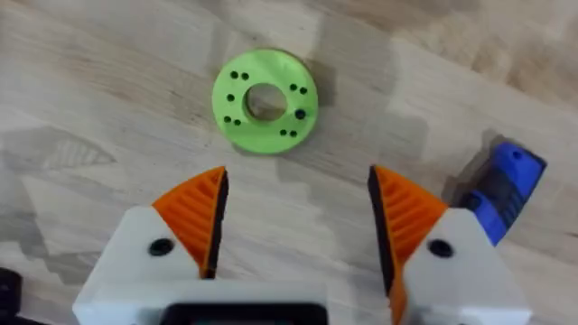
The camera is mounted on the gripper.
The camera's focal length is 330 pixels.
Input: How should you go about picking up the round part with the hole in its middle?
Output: I should center my open fingers around its outer edge and close them gently on opposite sides.
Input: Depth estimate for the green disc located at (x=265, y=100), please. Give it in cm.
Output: 28.9 centimeters
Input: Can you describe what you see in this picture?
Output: My two orange-and-white gripper fingers are open over a light wooden surface, with a green ring with small holes ahead and a blue and black object to the right.
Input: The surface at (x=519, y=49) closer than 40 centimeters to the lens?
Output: Yes
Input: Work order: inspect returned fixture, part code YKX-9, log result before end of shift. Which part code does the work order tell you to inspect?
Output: Part code YKX-9
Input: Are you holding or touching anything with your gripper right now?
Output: No, my gripper fingers are open and empty.
